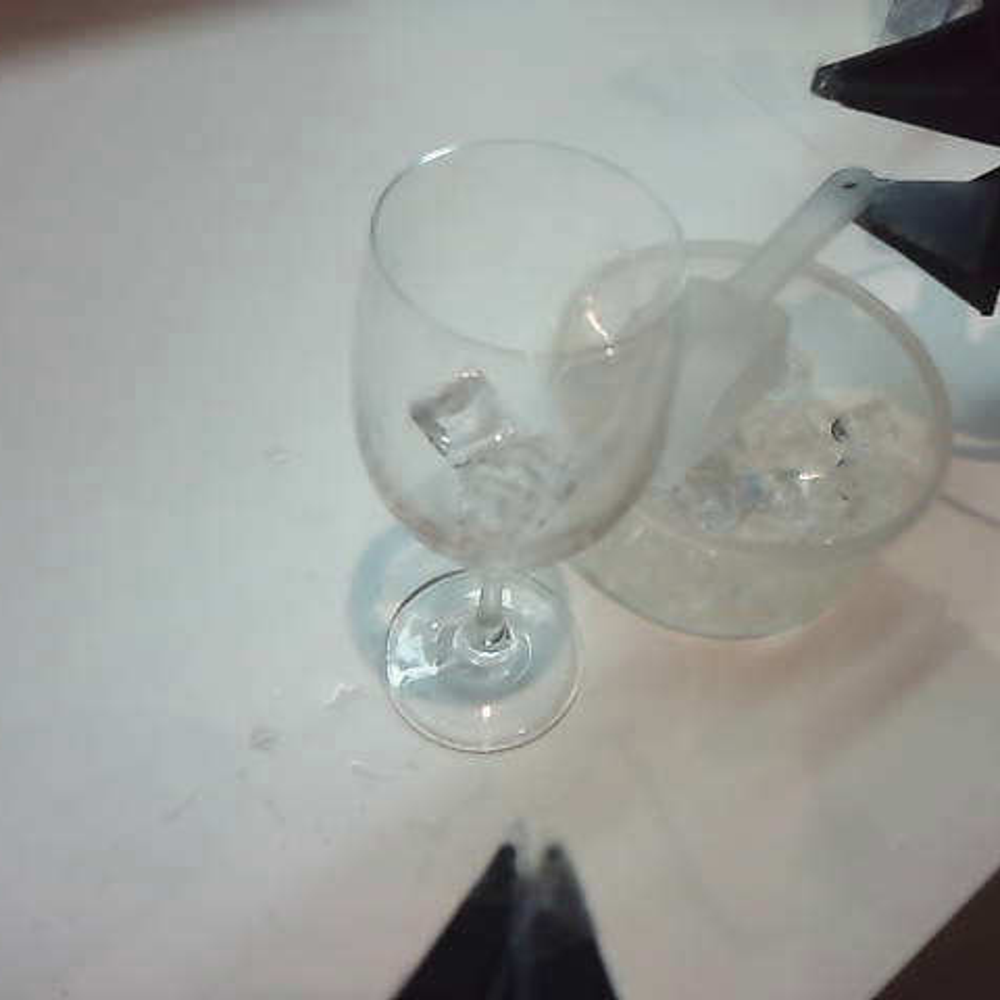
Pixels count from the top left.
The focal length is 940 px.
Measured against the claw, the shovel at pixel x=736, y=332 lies right.
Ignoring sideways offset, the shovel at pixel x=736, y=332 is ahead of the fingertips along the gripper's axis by 31.1 centimeters.
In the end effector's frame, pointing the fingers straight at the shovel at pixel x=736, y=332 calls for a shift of 5.4 centimeters right and 4.8 centimeters down.
